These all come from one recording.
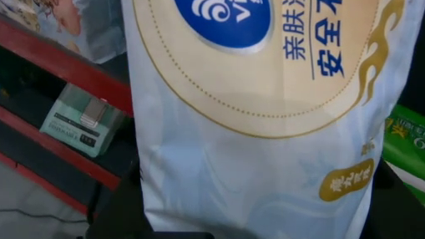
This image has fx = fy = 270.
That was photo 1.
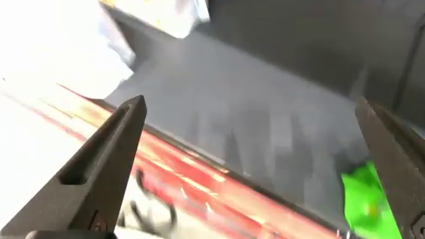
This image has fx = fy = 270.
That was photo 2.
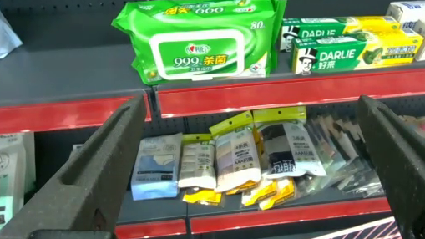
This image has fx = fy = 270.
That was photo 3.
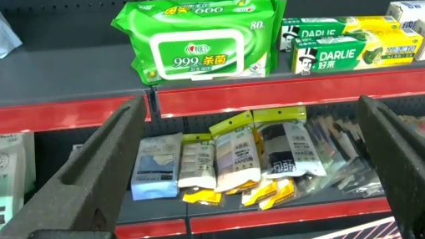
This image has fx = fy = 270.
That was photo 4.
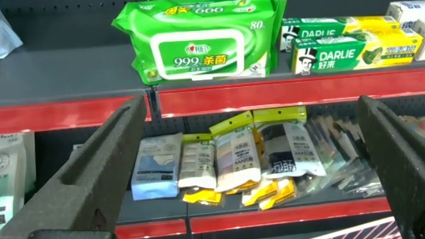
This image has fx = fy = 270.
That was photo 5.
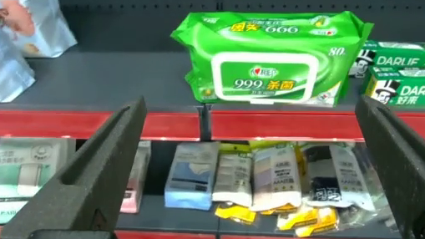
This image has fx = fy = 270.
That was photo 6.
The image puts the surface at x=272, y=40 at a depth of 11.6 inches.
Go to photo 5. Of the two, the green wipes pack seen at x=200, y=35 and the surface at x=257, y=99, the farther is the surface at x=257, y=99.
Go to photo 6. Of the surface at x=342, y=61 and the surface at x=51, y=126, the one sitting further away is the surface at x=51, y=126.
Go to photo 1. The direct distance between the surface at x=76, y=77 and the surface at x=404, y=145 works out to 16.9 inches.
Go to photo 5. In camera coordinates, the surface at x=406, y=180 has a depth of 3.4 inches.
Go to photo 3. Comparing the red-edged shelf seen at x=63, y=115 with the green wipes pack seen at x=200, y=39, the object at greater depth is the red-edged shelf.
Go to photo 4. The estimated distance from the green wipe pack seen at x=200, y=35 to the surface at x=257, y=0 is 3.7 inches.
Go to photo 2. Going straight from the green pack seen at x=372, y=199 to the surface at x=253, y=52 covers 8.3 inches.
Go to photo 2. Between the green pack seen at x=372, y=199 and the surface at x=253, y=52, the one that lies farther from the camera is the surface at x=253, y=52.
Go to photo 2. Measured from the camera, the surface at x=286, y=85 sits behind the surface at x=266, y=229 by 1.8 inches.
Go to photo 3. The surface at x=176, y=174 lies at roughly 30.4 inches from the camera.
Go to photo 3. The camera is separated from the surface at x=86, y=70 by 18.1 inches.
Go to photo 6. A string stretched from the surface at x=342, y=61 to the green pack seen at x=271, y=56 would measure 3.2 inches.
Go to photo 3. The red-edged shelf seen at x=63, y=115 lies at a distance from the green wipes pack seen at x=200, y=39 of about 9.3 inches.
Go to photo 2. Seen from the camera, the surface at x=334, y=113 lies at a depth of 12.1 inches.
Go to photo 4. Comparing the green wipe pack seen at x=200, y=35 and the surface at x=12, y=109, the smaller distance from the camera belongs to the green wipe pack seen at x=200, y=35.
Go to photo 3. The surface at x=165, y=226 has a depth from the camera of 30.2 inches.
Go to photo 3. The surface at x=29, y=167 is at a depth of 31.1 inches.
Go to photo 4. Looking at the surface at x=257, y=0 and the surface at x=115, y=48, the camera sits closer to the surface at x=257, y=0.
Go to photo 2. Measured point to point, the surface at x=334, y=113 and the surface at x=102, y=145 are 10.8 inches apart.
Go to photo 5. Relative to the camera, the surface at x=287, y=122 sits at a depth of 34.4 inches.
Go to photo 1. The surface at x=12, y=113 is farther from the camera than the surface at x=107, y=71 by 18.1 inches.
